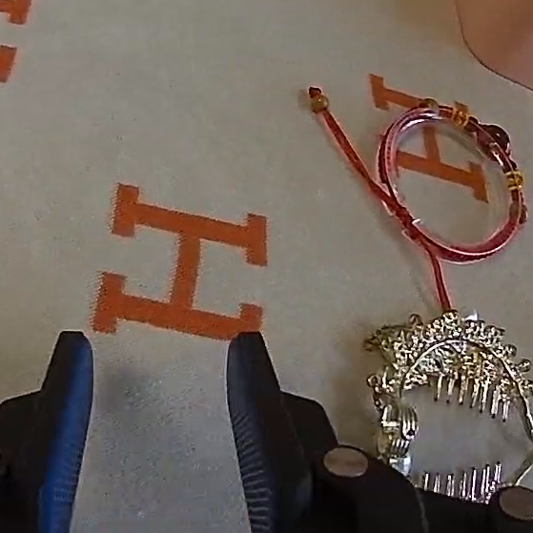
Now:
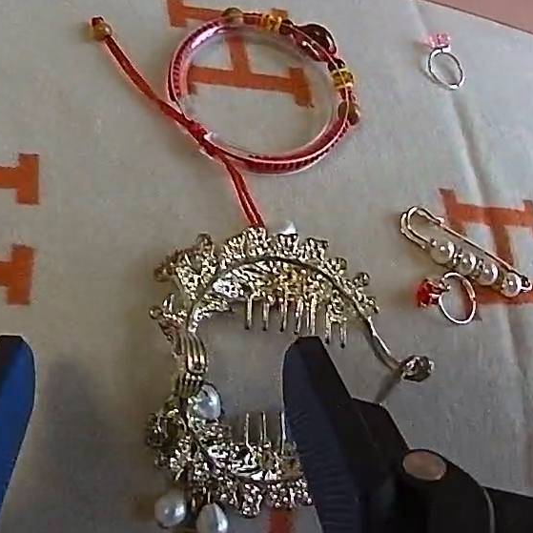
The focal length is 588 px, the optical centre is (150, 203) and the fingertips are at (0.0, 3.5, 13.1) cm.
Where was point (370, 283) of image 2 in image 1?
[530, 369]
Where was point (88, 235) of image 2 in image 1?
[310, 301]
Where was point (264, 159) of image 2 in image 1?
[456, 249]
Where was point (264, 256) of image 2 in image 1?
[457, 337]
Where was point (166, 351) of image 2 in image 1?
[373, 416]
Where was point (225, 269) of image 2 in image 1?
[428, 347]
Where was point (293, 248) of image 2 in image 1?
[479, 333]
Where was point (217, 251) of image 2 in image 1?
[425, 330]
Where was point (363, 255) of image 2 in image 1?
[521, 342]
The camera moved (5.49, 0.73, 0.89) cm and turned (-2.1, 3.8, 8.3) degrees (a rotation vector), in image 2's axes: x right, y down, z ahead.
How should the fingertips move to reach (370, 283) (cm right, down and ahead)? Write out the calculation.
In image 1: (530, 369)
Lens distortion: too large to triangulate
Depth by eye ≈ 16.1 cm
Right of the camera ≈ 6.4 cm
Down from the camera ≈ 2.3 cm
From the fingertips = (right, down, depth) − fingertips = (6.4, 2.3, 16.1) − (0.0, 3.5, 13.1) = (6.4, -1.2, 3.0) cm
Between the fingers? no
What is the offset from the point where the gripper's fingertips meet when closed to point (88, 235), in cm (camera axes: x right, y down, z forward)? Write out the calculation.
In image 1: (310, 301)
Lens distortion: small
Without the rotation = (310, 301) rotated by (2.1, -3.8, -8.3) degrees = (279, 257)
Parallax in x = 279 − 88 = 191 px
Pixels from centre = 279 − 150 = 129 px
Depth = (focal length × move right − pixels from centre × move ahead) / parallax = (588 × 5.49 − 129 × 0.89) / 191 = (3228.12 − 114.81) / 191 = 3113.31 / 191 = 16.3 cm
Right of the camera = (x − centre x) × depth / focal length = (88 − 150) × 16.3 / 588 = -1.7 cm
Down from the camera = (y − centre y) × depth / focal length = (235 − 203) × 16.3 / 588 = 0.9 cm
From the fingertips = (right, down, depth) − fingertips = (-1.7, 0.9, 16.3) − (0.0, 3.5, 13.1) = (-1.7, -2.6, 3.2) cm
Between the fingers? no
